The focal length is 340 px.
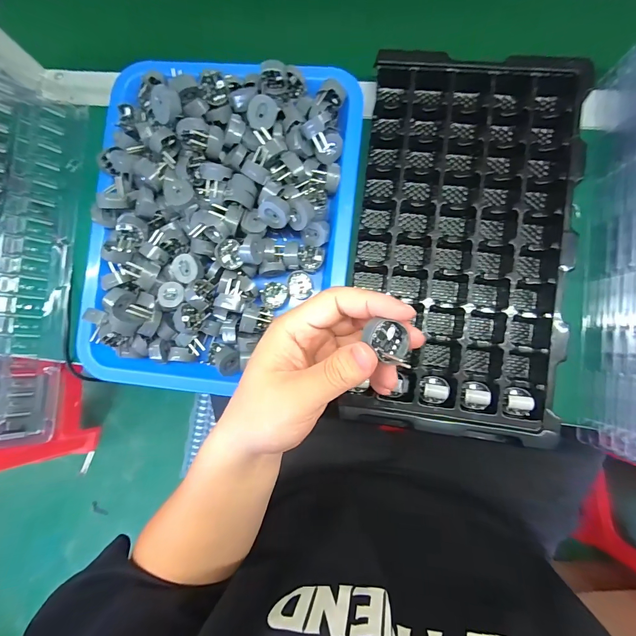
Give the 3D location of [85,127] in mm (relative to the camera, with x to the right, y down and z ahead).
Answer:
(-257, -211, 380)

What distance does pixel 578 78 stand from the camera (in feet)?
1.02

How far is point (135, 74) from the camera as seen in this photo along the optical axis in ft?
1.13

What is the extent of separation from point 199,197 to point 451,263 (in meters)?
0.26

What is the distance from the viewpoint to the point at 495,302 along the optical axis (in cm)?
33.9

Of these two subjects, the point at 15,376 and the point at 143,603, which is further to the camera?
the point at 15,376

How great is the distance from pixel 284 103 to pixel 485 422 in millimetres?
363

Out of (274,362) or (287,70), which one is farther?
(287,70)

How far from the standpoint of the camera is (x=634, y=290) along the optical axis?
28.5 centimetres

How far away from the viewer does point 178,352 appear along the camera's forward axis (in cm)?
34.2

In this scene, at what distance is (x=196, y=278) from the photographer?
1.088 feet

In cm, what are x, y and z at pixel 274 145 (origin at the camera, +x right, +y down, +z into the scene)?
(-4.0, -15.9, 31.7)

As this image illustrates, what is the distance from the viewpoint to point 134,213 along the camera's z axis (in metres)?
0.33

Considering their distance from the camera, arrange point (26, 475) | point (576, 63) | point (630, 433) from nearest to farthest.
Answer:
1. point (630, 433)
2. point (576, 63)
3. point (26, 475)

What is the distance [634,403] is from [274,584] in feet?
1.08

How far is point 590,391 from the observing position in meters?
0.32

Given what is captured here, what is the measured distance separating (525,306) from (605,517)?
0.84 meters

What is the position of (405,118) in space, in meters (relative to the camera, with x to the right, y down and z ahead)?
(0.087, -0.198, 0.340)

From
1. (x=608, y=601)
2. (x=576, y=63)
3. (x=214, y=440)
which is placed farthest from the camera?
(x=608, y=601)

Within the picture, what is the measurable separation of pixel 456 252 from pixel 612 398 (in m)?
0.18

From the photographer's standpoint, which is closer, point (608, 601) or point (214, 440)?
point (214, 440)

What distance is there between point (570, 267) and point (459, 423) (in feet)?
0.56

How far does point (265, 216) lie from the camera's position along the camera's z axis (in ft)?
1.05
